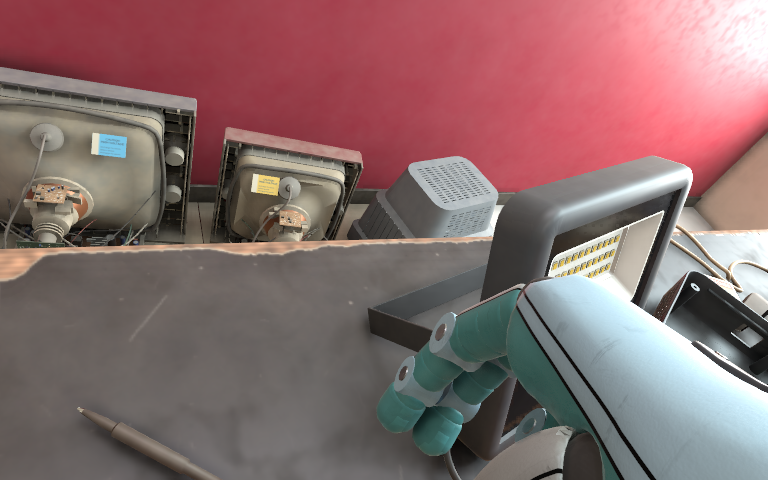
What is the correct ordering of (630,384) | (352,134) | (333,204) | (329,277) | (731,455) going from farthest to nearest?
(352,134) > (333,204) > (329,277) > (630,384) > (731,455)

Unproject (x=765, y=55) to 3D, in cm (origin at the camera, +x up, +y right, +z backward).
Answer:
(61.1, 126.3, -168.7)

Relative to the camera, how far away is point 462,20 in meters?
1.220

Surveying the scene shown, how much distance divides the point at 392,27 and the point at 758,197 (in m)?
1.816

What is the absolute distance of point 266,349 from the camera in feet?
1.005

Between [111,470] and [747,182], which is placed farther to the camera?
[747,182]

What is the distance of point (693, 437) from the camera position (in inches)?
2.85

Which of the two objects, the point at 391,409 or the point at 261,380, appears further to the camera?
the point at 261,380

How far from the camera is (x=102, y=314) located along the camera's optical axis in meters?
0.287

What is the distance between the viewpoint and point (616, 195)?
253 millimetres

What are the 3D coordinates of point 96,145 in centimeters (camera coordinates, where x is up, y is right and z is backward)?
(17.9, -54.3, -96.3)

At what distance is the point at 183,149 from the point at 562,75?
3.444 feet

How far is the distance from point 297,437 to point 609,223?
0.202m

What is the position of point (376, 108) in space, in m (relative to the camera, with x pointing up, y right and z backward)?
(0.346, -0.020, -1.341)

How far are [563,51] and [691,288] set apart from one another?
113.1 cm

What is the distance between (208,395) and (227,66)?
3.266 feet

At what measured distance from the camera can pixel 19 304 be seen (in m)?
0.276

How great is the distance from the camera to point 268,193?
3.711 feet

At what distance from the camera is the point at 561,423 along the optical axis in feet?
0.339

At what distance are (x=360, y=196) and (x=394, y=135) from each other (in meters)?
0.233

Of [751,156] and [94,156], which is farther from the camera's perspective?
[751,156]

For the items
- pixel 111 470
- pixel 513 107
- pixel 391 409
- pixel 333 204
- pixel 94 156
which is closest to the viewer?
pixel 391 409

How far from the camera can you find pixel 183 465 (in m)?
0.238
